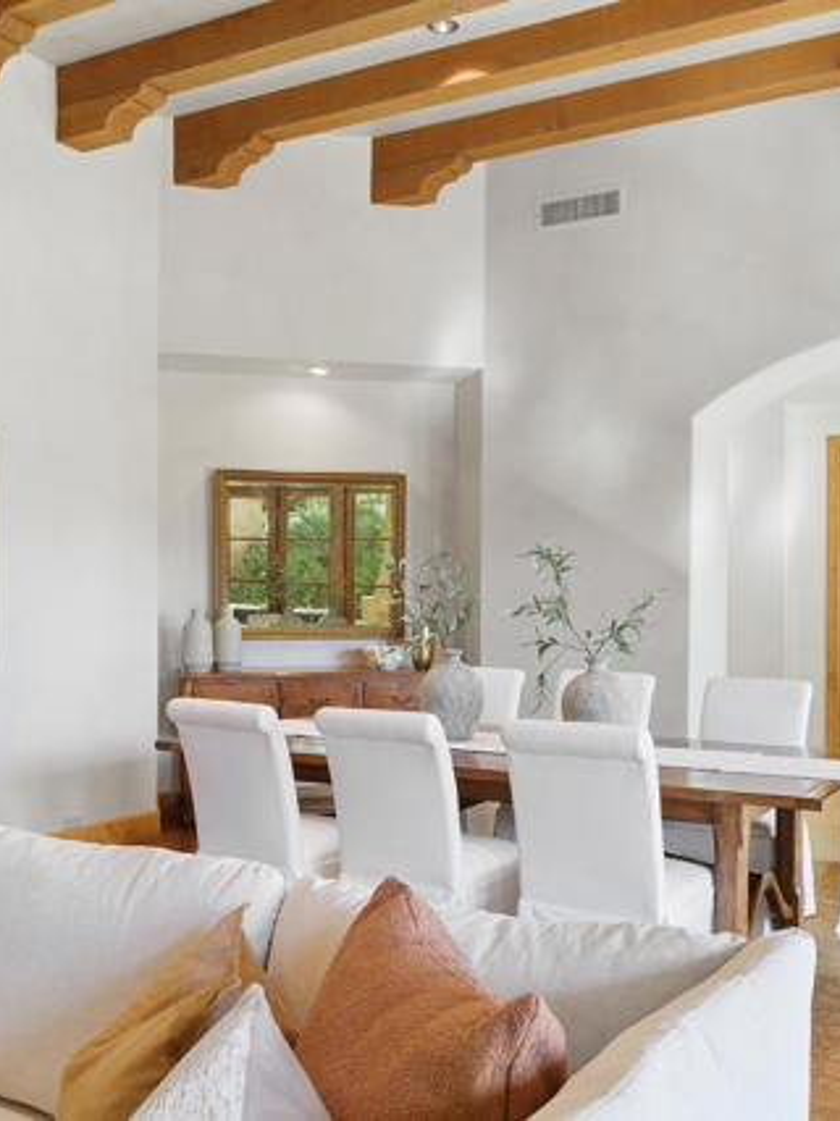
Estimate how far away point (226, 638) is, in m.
6.993
